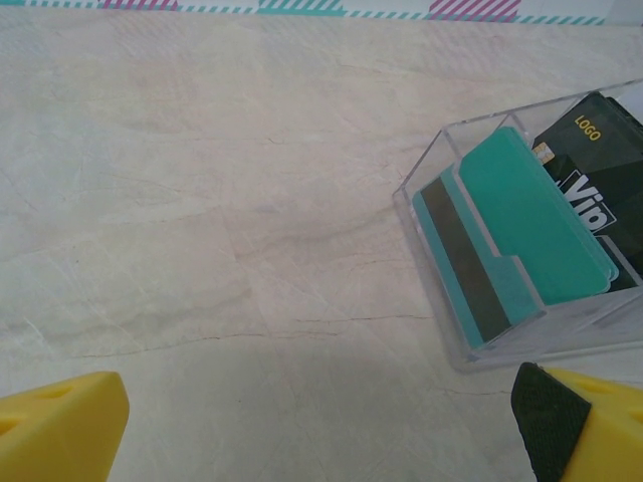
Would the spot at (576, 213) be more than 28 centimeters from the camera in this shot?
No

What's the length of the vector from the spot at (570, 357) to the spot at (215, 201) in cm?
18.9 centimeters

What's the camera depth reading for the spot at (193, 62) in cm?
32.0 centimeters

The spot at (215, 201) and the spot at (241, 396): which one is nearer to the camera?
The spot at (241, 396)

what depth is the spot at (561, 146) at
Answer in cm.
17.9 centimeters

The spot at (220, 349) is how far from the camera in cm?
17.0 centimeters

